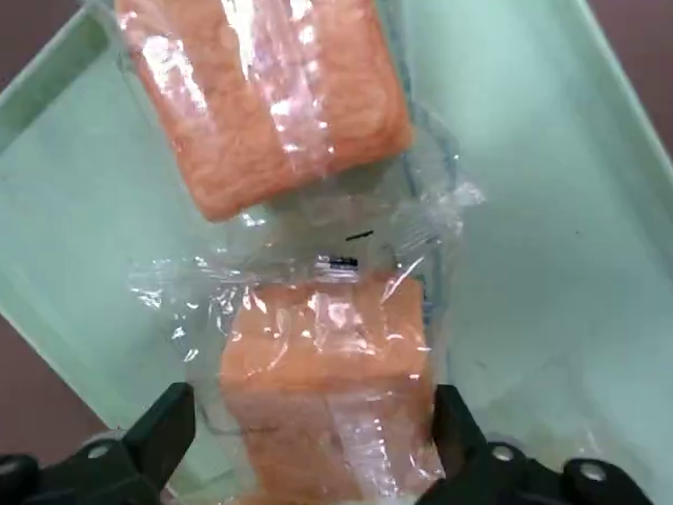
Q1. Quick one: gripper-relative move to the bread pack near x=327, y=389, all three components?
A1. Using the gripper's own axes, the move from the fingertips to the bread pack near x=327, y=389 is 0.6 centimeters to the right, 1.5 centimeters up and 3.1 centimeters back.

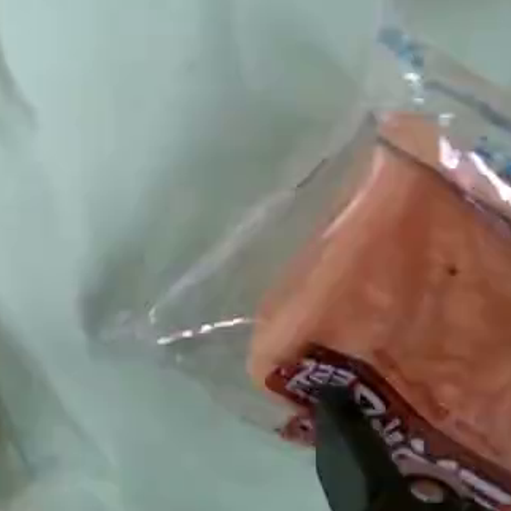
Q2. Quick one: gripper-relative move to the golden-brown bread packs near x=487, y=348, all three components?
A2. Using the gripper's own axes, the move from the fingertips to the golden-brown bread packs near x=487, y=348 is 7.2 centimeters to the right, 2.4 centimeters up and 2.9 centimeters back.

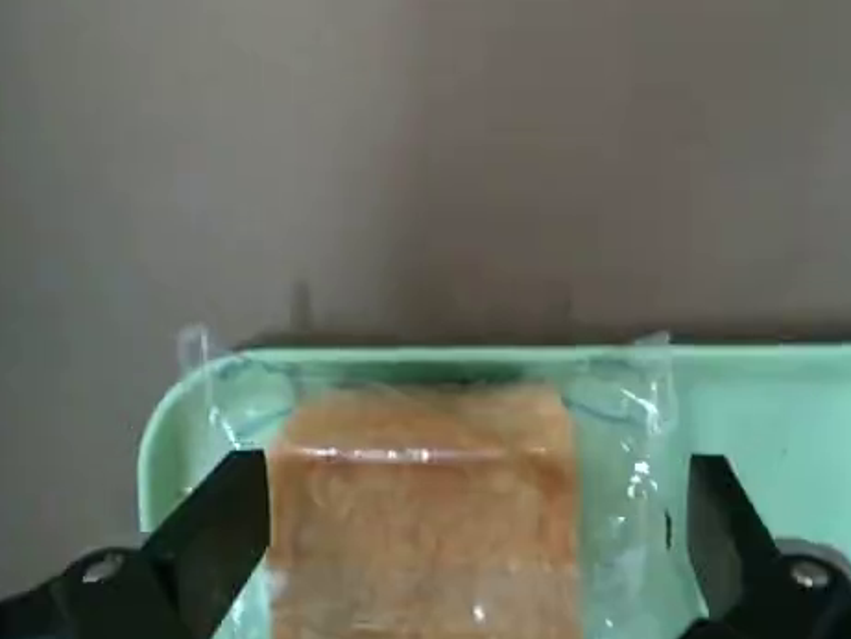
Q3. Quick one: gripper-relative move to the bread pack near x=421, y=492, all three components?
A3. Using the gripper's own axes, the move from the fingertips to the bread pack near x=421, y=492 is 1.4 centimeters to the left, 0.7 centimeters down and 0.1 centimeters forward.

